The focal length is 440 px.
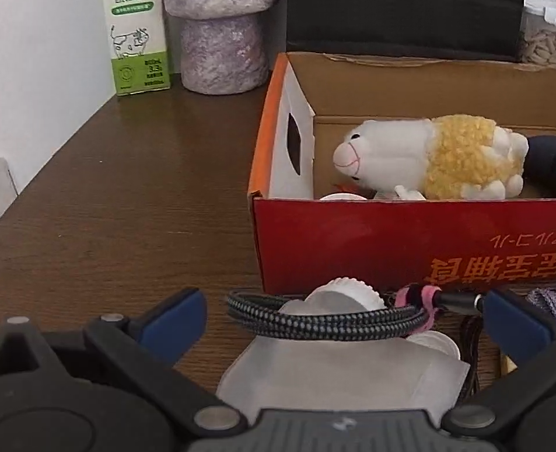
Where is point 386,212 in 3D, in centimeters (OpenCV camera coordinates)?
(4.8, -0.6, 19.0)

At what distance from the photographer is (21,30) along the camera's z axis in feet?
1.83

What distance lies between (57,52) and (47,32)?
0.117 ft

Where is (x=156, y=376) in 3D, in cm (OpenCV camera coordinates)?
(-2.3, 2.8, 7.6)

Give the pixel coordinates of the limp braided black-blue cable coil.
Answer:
[329, 322]

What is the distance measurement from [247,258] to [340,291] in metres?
0.10

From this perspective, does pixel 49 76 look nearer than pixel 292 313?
No

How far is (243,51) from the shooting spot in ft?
1.49

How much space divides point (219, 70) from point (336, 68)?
15.0 cm

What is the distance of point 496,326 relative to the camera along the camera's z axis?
4.66 inches

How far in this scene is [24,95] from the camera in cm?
62.8

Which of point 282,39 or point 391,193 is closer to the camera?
point 391,193

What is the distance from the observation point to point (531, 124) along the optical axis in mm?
384

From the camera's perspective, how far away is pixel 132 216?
308mm

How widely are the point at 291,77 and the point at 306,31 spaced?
100 mm

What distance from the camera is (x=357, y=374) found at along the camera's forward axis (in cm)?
14.9

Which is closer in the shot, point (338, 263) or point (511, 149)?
point (338, 263)

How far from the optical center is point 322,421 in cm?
6.1
